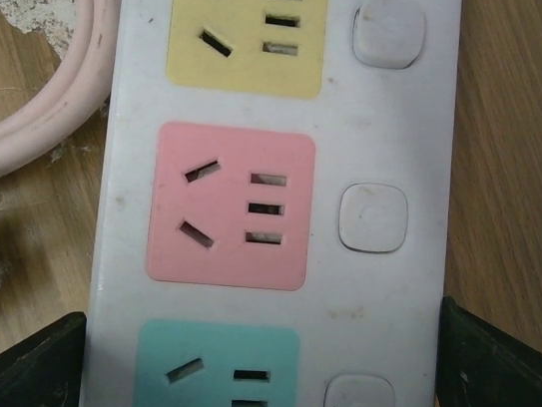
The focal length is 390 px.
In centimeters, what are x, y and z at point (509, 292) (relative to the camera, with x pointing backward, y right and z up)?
(-12.0, 7.3, -2.7)

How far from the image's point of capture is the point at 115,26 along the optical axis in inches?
3.89

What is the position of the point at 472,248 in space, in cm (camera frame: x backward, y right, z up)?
(-12.0, 6.1, -1.4)

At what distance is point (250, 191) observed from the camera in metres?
0.083

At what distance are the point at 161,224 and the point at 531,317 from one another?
114mm

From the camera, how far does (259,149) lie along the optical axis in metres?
0.084

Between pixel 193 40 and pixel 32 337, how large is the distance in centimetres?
6.7

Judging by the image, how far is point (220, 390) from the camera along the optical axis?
81mm

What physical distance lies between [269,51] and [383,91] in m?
0.027

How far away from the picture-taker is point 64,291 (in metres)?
0.109

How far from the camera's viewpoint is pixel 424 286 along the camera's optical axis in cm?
8.7

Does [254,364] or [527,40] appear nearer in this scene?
[254,364]

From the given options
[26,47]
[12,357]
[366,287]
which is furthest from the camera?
[26,47]

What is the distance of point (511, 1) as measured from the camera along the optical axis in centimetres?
12.2

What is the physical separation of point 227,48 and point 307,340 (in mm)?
65

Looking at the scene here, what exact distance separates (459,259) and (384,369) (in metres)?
0.051

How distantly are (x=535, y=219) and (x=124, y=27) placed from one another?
0.418 feet

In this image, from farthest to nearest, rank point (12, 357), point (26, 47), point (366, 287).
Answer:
point (26, 47)
point (366, 287)
point (12, 357)

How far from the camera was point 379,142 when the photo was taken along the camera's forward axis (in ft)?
0.285

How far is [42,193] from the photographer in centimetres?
10.9

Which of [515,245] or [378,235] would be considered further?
[515,245]

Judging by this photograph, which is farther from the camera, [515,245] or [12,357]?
[515,245]

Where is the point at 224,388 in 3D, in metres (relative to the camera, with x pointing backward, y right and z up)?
(-0.081, -0.010, -0.038)
